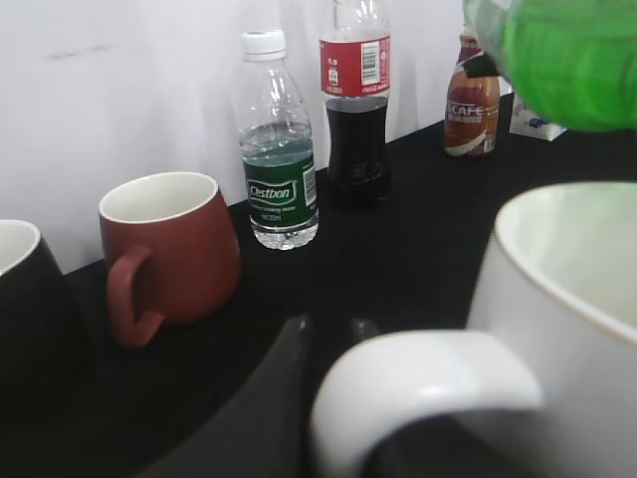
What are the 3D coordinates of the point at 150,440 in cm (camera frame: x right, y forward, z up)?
(-8.4, 24.7, -10.9)

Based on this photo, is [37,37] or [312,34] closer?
[37,37]

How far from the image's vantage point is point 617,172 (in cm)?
47.3

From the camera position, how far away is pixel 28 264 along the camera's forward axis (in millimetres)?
263

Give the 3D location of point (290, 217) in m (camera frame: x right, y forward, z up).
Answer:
(-0.023, 0.388, 0.004)

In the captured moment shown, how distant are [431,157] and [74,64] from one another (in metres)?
0.35

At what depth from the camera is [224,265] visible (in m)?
0.33

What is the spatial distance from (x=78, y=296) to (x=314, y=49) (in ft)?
1.03

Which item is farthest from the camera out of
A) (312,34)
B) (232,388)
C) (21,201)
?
(312,34)

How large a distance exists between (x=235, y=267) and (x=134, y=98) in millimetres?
170

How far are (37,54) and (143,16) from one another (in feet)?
0.27

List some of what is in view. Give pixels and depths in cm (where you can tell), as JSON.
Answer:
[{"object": "clear water bottle", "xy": [280, 149]}, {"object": "handle", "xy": [428, 382]}, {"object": "brown coffee bottle", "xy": [470, 111], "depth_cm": 49.4}, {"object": "dark cola bottle", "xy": [357, 100], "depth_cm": 40.9}]

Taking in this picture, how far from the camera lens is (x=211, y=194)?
1.089 ft

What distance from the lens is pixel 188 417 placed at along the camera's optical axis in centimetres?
25.8

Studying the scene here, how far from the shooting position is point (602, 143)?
0.53 metres

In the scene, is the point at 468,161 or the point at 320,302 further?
the point at 468,161

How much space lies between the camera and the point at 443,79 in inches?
24.68

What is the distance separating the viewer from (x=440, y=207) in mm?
437
